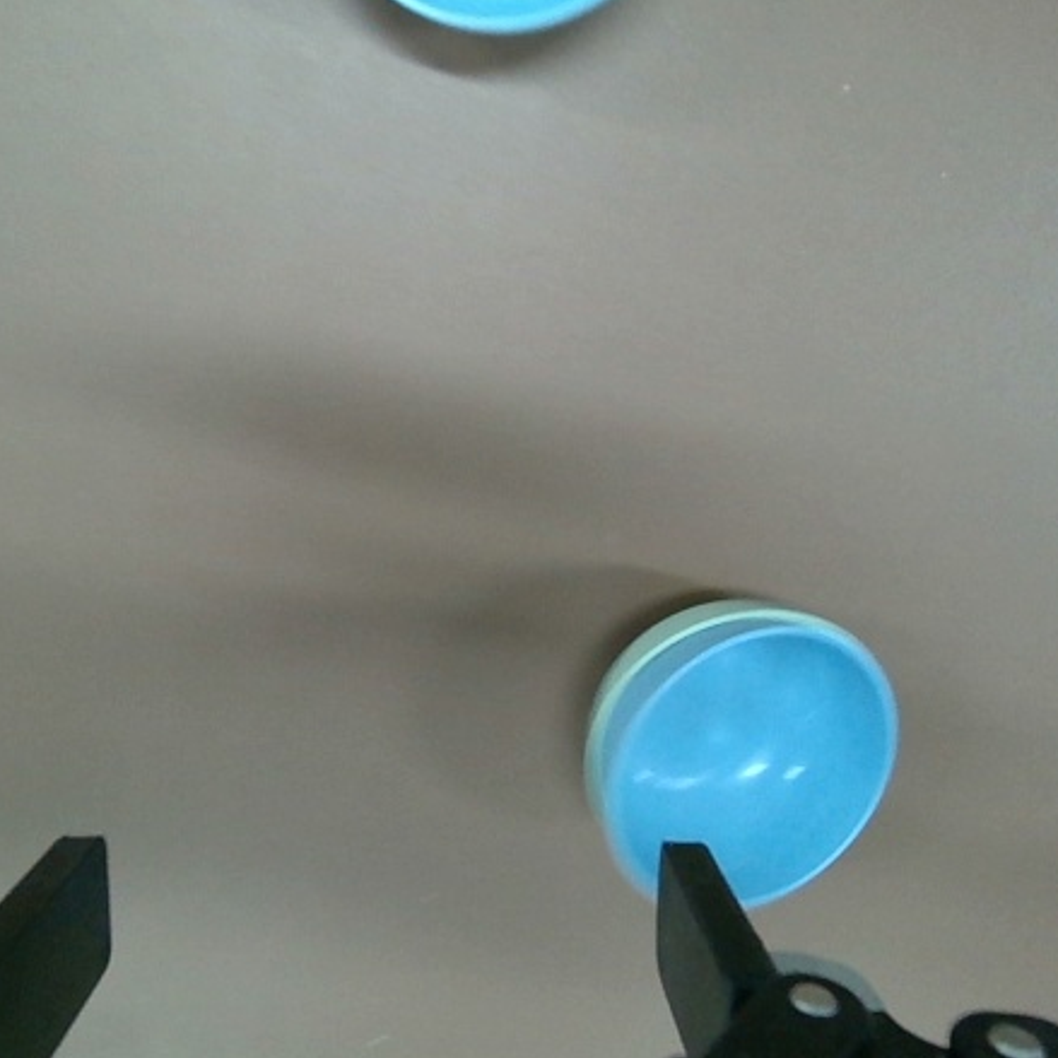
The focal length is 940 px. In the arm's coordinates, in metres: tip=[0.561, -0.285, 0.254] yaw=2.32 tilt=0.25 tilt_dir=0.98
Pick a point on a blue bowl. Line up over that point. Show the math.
Blue bowl: pixel (745, 721)
Where the gripper would land: (385, 456)
Gap right in the image ≈ 0.168 m
Gap up in the image ≈ -0.135 m
Image right, in the arm's axes = (cos(yaw), sin(yaw)) = (cos(2.32), sin(2.32)) = (-0.681, 0.732)
Image up, in the arm's axes = (-sin(yaw), cos(yaw)) = (-0.732, -0.681)
Move = gap right * image right + gap up * image up = 0.168 * (-0.681, 0.732) + (-0.135) * (-0.732, -0.681) = (-0.016, 0.215) m
Goal = tip + move = (0.561, -0.285) + (-0.016, 0.215) = (0.545, -0.070) m
Distance to move = sqrt((-0.016)^2 + 0.215^2) = 0.216 m
Lined up to begin with (within 0.02 m)? 0.216 >= 0.02, so no
